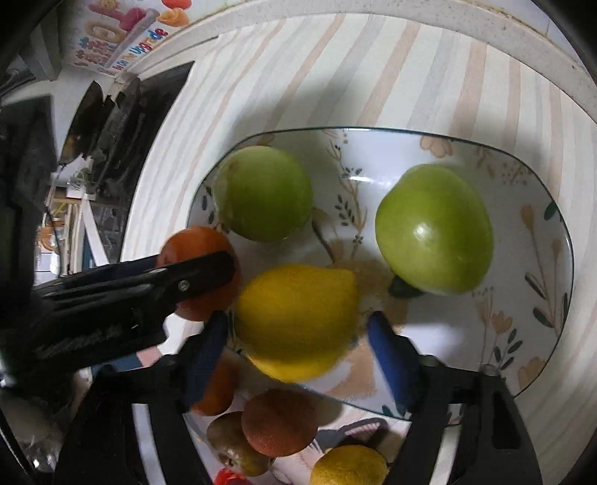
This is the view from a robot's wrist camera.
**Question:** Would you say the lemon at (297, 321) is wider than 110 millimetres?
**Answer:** No.

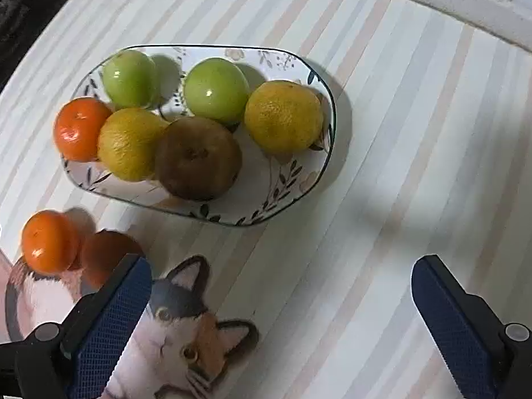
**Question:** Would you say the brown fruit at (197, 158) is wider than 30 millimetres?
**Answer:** Yes.

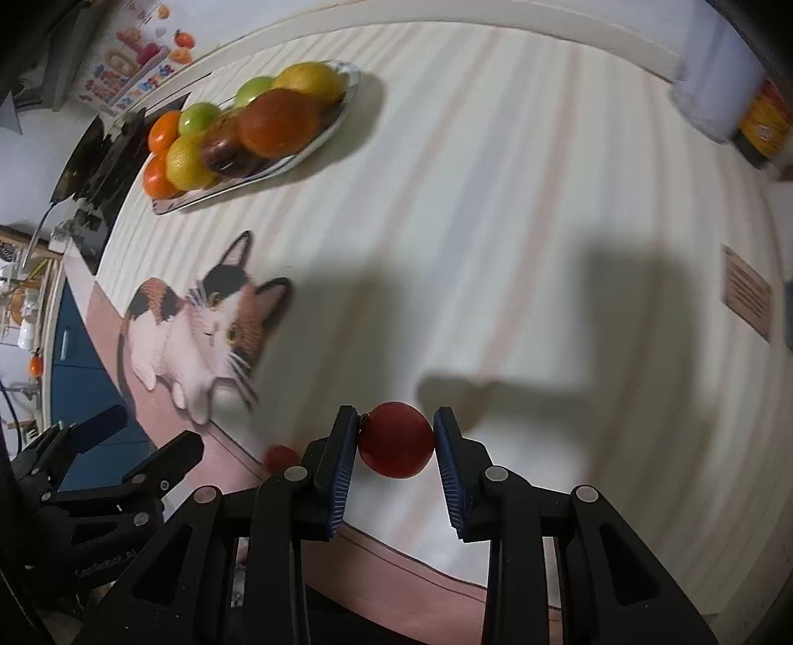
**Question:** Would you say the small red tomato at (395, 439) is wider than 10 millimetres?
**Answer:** Yes.

